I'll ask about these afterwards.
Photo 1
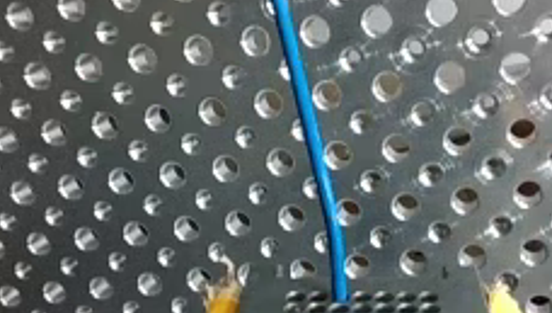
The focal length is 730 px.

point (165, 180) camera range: 26 centimeters.
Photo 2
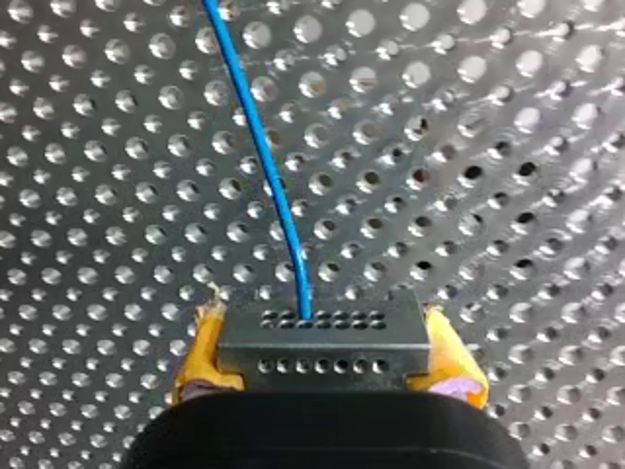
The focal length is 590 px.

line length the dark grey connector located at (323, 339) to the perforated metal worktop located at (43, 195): 21 centimeters.
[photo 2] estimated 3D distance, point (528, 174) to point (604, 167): 3 centimeters.
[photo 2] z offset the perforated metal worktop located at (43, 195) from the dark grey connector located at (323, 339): 16 centimeters.
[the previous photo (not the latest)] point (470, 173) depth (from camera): 23 centimeters.
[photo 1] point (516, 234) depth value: 23 centimeters.
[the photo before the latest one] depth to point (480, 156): 23 centimeters.
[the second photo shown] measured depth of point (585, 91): 21 centimeters.
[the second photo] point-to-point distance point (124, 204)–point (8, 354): 12 centimeters.
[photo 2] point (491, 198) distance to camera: 24 centimeters.
